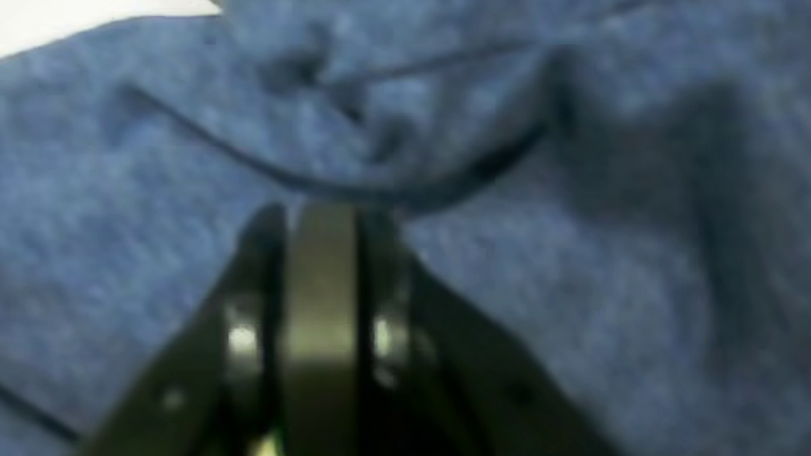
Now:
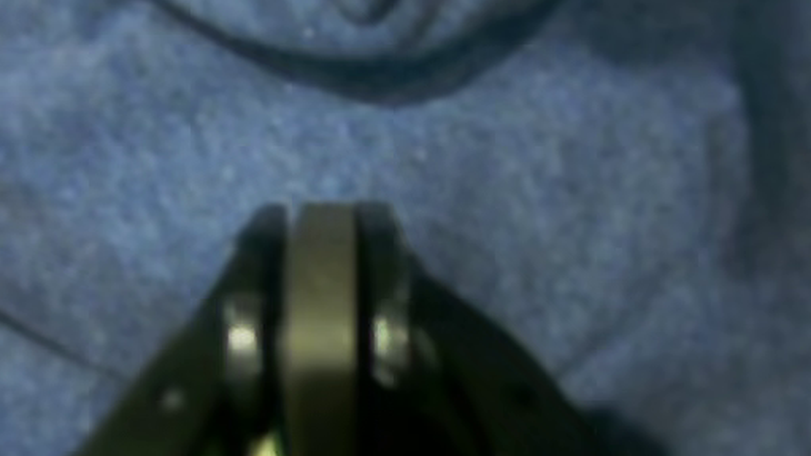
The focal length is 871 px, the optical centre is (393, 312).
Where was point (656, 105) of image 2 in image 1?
[628, 248]
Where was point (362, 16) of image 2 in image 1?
[366, 157]
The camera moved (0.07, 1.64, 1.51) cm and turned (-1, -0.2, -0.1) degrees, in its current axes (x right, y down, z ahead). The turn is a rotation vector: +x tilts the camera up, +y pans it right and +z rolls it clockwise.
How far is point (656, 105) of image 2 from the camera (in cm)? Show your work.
Same point in image 1: (628, 248)
Lens distortion: small
Corrected for the turn = (628, 248) rotated by (1, 0.2, 0.1) degrees = (632, 233)
Shift in y = 233 − 105 = 128 px
Pixels from centre = 233 − 312 = -79 px
Depth = (focal length × move down − pixels from centre × move ahead) / shift = (871 × 1.64 − (-79) × 1.51) / 128 = (1428.44 − (-119.29)) / 128 = 1547.73 / 128 = 12.1 cm
